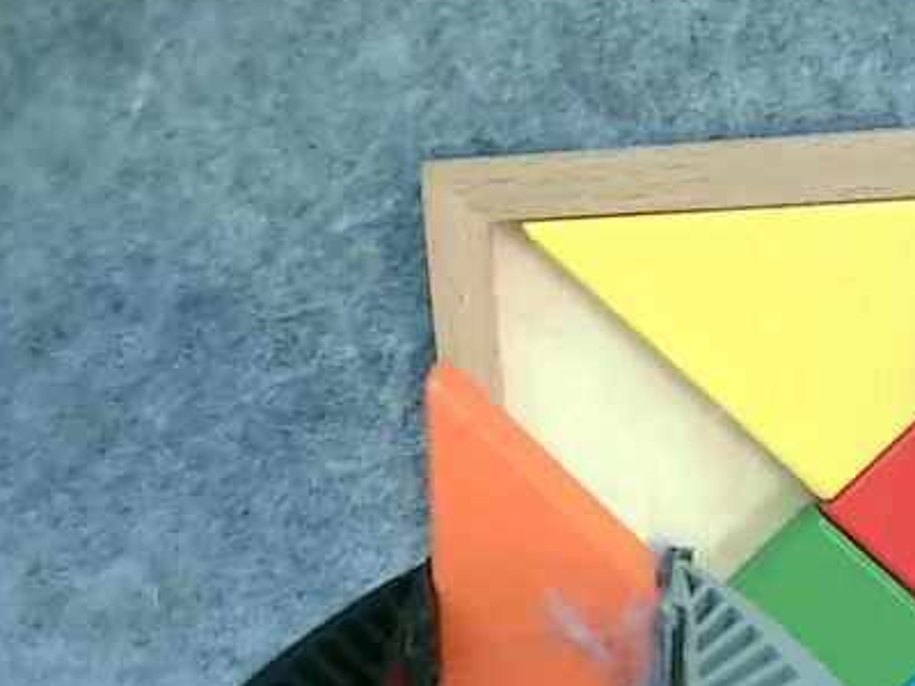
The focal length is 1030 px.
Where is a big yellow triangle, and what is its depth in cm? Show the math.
Pixel: (824, 321)
Edge pixels: (840, 203), (855, 475)
Span in the image = √((855 - 840)² + (475 - 203)²) = 272 px
Actual span ≈ 4.4 cm
Depth = focal length × actual span / span in the image = 1030 × 4.4 / 272 = 16.7 cm
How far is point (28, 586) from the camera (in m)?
0.194
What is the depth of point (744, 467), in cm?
17.9
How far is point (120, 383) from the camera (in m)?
0.181
